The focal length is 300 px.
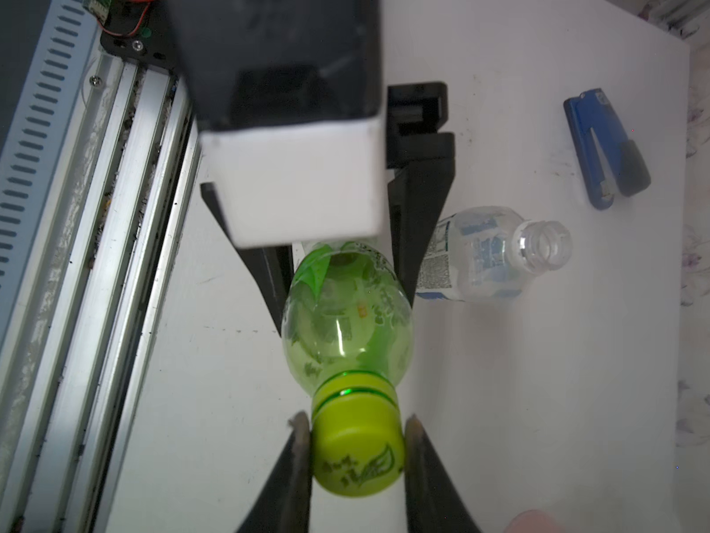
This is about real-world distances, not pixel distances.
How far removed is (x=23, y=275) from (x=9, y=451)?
13.9 centimetres

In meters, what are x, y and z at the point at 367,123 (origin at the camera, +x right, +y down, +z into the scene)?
(0.002, -0.021, 0.046)

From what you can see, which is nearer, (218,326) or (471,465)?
(218,326)

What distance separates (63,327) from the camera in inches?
10.64

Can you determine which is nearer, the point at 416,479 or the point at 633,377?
the point at 416,479

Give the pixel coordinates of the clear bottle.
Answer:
(489,254)

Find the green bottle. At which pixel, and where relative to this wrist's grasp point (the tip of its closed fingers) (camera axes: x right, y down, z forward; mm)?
(345, 323), offset (-4, -32, 9)

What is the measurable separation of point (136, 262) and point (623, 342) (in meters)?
0.621

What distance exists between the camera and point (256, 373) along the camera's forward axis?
0.307 metres

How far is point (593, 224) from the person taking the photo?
428mm

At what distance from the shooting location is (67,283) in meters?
0.273

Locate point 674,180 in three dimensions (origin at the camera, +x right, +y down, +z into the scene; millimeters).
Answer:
(513, -129, 476)

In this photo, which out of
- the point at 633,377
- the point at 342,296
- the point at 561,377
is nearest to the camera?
the point at 342,296

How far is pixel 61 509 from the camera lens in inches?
10.26

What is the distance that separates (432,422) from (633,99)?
21.84 inches

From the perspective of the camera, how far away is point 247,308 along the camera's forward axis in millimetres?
310

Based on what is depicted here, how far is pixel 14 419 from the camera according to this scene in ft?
0.842

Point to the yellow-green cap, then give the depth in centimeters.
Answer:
(355, 457), 8.0 centimeters

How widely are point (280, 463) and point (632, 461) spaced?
0.565 metres

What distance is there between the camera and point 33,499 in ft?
0.842
